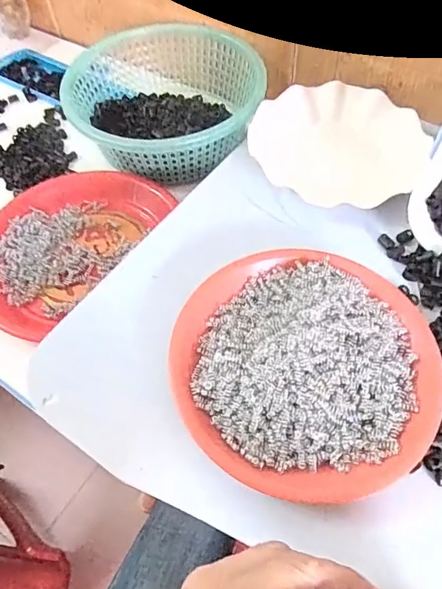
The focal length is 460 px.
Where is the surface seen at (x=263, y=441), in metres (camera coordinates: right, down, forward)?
(0.029, 0.100, 0.311)

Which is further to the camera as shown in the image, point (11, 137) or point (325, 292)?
point (11, 137)

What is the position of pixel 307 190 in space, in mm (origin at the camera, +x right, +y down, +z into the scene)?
(82, -99, 436)

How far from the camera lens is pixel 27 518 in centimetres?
90.5

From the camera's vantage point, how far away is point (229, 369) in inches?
13.23

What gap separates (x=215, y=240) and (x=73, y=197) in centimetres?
21.4

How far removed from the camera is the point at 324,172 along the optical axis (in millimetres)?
458

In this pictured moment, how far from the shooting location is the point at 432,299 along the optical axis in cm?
39.1

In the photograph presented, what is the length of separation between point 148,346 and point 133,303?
3.9cm

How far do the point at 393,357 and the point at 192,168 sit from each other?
1.038ft

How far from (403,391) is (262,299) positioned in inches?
4.98

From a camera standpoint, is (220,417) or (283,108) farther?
(283,108)

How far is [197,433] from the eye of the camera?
0.314 m

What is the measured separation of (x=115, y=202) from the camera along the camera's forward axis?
1.781 ft

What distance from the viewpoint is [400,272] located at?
0.409 meters

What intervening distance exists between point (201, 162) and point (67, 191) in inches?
6.44

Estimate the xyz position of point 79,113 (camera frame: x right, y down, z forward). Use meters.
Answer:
(-0.166, -0.211, 0.536)

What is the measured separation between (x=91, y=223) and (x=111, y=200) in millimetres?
38

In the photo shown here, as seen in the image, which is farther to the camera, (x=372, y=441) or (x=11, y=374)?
(x=11, y=374)

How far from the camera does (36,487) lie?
0.961 meters

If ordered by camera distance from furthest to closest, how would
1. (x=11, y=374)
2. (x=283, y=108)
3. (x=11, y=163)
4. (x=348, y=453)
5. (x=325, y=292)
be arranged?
1. (x=11, y=163)
2. (x=283, y=108)
3. (x=11, y=374)
4. (x=325, y=292)
5. (x=348, y=453)

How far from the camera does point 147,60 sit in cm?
61.6

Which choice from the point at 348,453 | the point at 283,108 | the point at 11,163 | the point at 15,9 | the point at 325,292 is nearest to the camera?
the point at 348,453
